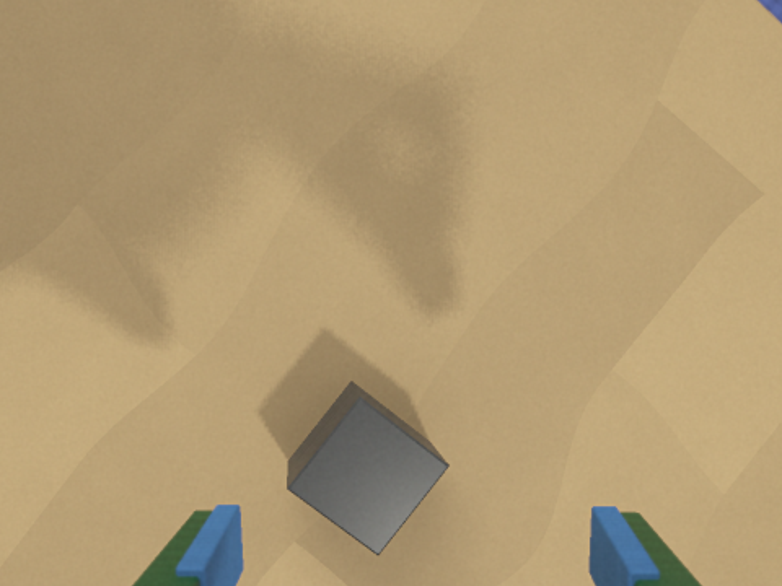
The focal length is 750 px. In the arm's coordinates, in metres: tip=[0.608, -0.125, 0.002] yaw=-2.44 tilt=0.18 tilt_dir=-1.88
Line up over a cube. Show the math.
Cube: at (364, 469)
Going straight down, the gripper lands at: (385, 473)
Error right in the image ≈ -0.006 m
Error up in the image ≈ 0.001 m
Image right, in the arm's axes = (cos(yaw), sin(yaw)) = (cos(-2.44), sin(-2.44)) = (-0.764, -0.645)
Image up, in the arm's axes = (-sin(yaw), cos(yaw)) = (0.645, -0.764)
Move = error right × image right + error up × image up = -0.006 × (-0.764, -0.645) + 0.001 × (0.645, -0.764) = (0.005, 0.003) m
New position = tip + move = (0.608, -0.125) + (0.005, 0.003) = (0.613, -0.122) m
Distance to move = √(0.005² + 0.003²) = 0.006 m
Lined up already (within 0.02 m)? 0.006 < 0.02, so yes
